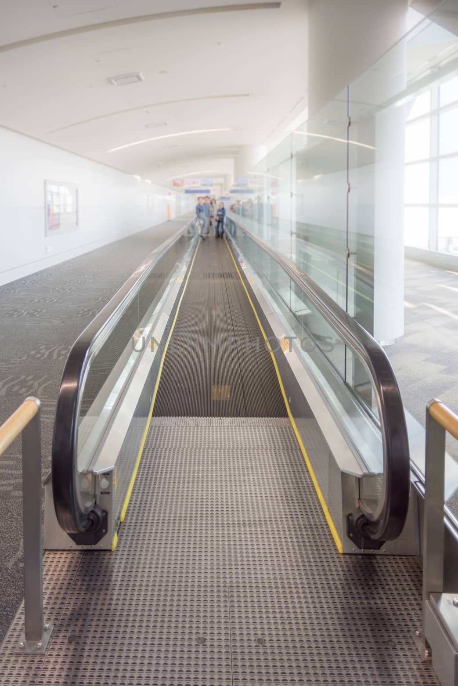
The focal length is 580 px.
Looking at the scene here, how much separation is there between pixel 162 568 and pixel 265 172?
10199mm

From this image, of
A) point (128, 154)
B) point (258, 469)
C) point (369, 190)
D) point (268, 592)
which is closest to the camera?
point (268, 592)

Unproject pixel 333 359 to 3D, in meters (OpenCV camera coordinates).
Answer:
(0.71, 0.11, 3.96)

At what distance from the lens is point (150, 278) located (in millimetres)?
5494

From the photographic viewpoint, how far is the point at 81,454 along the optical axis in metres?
2.64

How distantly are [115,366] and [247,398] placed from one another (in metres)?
1.50

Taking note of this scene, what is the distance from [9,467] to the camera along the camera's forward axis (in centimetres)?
355

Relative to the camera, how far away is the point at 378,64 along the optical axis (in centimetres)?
373

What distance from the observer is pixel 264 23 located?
8.98m

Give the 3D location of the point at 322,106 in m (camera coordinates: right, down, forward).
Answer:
(1.27, -3.21, 7.85)

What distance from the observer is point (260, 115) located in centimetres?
1789

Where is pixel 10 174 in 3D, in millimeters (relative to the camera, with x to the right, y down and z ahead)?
(-4753, -3677, 12667)

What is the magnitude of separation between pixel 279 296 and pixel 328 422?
12.6 ft

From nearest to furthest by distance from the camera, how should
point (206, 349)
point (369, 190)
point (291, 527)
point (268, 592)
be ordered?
1. point (268, 592)
2. point (291, 527)
3. point (369, 190)
4. point (206, 349)

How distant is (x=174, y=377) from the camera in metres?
5.36

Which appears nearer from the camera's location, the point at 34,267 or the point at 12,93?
the point at 12,93

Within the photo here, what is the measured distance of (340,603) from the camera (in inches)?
92.9

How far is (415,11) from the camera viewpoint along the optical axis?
8117mm

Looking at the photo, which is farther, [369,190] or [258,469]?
[369,190]

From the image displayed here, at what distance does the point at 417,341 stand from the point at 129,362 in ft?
6.38

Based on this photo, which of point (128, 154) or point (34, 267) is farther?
point (128, 154)

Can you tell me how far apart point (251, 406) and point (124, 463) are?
67.8 inches

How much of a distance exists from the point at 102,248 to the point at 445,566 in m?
20.2
